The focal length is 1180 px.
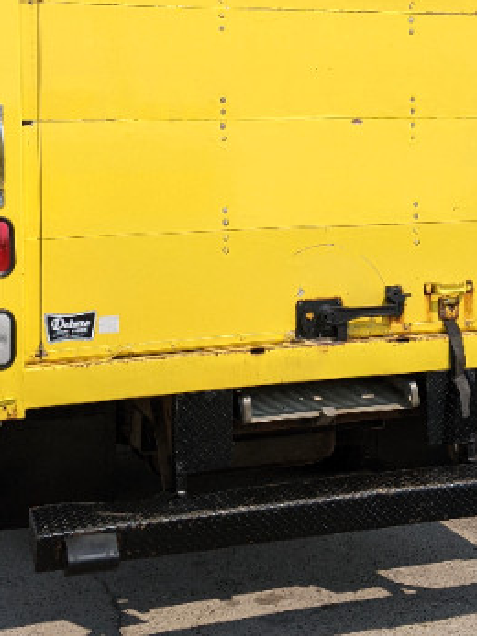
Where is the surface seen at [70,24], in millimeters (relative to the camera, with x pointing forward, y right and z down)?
(4122, -594, -1035)

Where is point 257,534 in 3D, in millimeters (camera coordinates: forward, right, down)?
(4213, 70, 741)

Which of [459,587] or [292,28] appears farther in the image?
[459,587]

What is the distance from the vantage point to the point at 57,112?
4.14 m

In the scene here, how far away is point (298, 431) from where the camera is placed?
4.88 metres

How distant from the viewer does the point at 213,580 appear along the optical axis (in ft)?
17.5

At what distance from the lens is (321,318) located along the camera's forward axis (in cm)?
451

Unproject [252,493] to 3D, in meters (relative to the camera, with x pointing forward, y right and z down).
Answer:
(4.34, 0.05, 0.62)

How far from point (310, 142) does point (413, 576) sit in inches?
80.9

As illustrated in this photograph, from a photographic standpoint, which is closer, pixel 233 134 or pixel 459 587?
pixel 233 134

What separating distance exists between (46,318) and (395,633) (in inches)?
71.9

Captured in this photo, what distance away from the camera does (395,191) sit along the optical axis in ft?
15.0

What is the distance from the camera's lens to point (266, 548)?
5.74m

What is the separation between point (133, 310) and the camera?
4.32 meters

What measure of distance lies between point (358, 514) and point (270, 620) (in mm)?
796

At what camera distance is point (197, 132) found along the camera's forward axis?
432 centimetres

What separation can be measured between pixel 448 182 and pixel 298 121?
2.23ft

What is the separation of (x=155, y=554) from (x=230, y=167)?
139 cm

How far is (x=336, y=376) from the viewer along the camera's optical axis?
14.8 ft

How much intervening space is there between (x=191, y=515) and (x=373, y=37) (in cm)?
191
